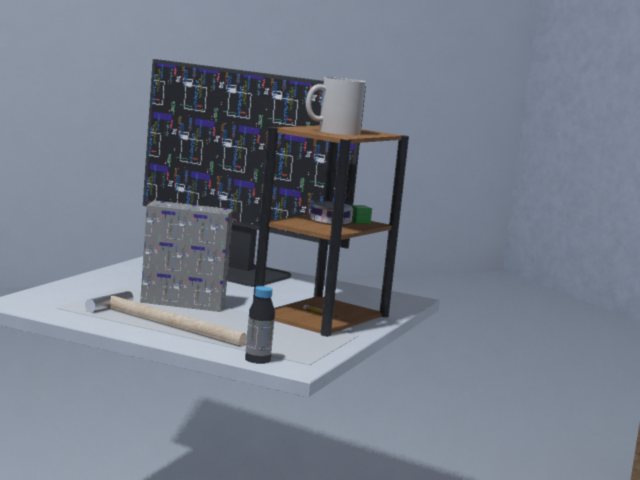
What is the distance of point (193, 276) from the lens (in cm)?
227.0

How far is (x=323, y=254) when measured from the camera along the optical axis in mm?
2434

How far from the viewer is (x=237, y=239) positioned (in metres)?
2.633

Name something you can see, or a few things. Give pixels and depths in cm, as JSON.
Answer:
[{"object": "mug", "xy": [339, 105], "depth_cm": 218.8}, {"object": "can", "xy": [325, 212], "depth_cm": 226.3}]

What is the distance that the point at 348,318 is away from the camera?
229.6 centimetres

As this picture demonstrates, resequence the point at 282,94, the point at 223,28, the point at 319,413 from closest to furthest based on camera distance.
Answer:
the point at 282,94, the point at 319,413, the point at 223,28

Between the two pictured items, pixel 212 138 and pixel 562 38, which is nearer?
pixel 212 138

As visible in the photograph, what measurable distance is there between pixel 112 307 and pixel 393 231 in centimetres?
59.0

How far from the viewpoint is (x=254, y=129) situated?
2.562 metres

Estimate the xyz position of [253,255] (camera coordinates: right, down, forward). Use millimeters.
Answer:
(-155, 36, 2638)

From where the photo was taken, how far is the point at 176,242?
7.417 ft

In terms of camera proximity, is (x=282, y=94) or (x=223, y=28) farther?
(x=223, y=28)

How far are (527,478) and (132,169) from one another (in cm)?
254.8

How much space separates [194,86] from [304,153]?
33.4 cm

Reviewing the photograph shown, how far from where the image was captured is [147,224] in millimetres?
2259

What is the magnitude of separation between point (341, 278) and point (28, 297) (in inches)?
144.80

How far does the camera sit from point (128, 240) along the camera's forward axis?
5.273m

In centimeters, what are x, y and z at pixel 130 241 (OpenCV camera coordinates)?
(-88.6, 0.7, 527.9)
